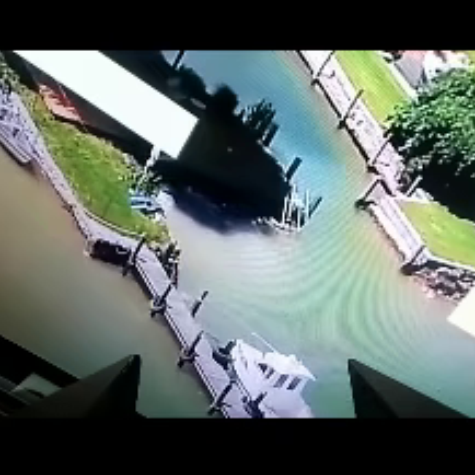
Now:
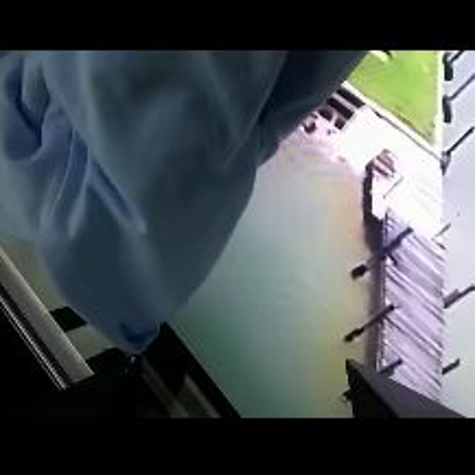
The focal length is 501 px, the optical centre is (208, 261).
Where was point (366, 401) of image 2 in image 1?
on the gripper
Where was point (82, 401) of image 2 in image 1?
on the gripper
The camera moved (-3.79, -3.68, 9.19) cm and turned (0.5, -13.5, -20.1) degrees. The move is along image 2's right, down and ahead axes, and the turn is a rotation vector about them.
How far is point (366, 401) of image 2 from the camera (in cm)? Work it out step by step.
In image 1: it moves with the camera, so can't triangulate
Depth by eye ≈ 16.9 cm
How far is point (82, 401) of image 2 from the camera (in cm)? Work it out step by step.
In image 1: it moves with the camera, so can't triangulate
Depth by eye ≈ 14.5 cm
